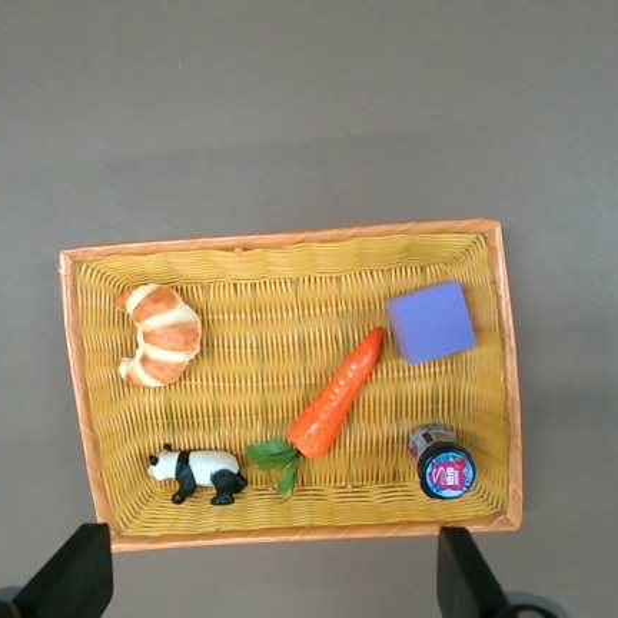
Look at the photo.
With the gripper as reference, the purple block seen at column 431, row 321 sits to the right.
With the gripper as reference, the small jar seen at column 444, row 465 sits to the right.
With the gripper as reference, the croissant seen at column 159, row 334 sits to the left.
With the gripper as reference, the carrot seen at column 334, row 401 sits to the right.
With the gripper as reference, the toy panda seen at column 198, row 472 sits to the left.
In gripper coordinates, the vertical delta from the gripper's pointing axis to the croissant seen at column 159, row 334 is 46 millimetres up.
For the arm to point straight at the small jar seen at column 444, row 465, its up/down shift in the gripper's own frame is 65 millimetres down.
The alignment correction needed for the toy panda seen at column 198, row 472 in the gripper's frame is 98 millimetres left and 89 millimetres down.
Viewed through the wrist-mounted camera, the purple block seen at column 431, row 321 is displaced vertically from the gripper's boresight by 58 millimetres up.
